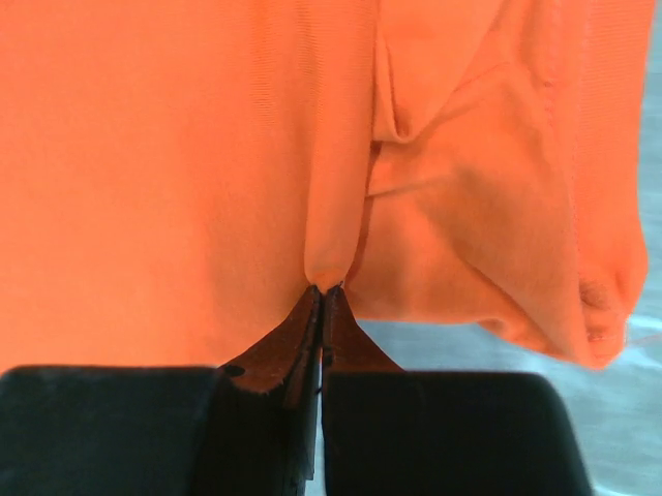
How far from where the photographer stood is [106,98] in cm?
12.4

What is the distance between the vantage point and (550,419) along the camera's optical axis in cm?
3.1

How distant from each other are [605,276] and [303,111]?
0.365 ft

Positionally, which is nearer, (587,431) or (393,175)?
(393,175)

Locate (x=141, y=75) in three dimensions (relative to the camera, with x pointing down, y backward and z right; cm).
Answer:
(-5.1, -12.1, -5.9)

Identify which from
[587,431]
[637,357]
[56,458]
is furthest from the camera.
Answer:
[587,431]

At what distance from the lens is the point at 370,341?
0.094 metres

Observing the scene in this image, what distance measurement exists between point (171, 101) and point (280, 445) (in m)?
0.107

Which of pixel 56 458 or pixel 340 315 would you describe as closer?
pixel 56 458

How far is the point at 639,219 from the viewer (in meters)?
0.137

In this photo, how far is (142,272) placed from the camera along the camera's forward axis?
0.149m

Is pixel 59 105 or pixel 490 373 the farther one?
pixel 59 105

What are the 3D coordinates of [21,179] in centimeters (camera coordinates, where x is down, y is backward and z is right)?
(-2.3, -13.6, -10.8)

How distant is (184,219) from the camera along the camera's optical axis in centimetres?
13.8

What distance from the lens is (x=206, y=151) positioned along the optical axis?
0.128 metres

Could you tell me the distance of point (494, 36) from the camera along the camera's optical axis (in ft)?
0.363

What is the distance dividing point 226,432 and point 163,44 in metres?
0.117

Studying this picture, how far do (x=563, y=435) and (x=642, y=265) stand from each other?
0.130m

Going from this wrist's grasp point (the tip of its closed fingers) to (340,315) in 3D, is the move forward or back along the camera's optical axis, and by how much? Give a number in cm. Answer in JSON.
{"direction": "back", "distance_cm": 3.6}

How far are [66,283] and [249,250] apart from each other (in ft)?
0.248

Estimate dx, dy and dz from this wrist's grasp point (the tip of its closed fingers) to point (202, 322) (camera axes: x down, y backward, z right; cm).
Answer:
(1.1, -0.7, -4.8)

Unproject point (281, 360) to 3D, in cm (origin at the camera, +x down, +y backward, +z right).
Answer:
(2.3, -8.2, -1.2)

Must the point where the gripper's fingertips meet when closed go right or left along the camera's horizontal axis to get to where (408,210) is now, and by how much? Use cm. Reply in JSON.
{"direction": "right", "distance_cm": 2.8}

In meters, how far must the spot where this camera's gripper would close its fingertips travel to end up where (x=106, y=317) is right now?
0.088

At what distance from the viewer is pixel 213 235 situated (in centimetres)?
13.9

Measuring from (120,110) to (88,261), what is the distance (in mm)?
59

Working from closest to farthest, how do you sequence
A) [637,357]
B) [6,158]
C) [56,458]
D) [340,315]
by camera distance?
1. [56,458]
2. [340,315]
3. [6,158]
4. [637,357]
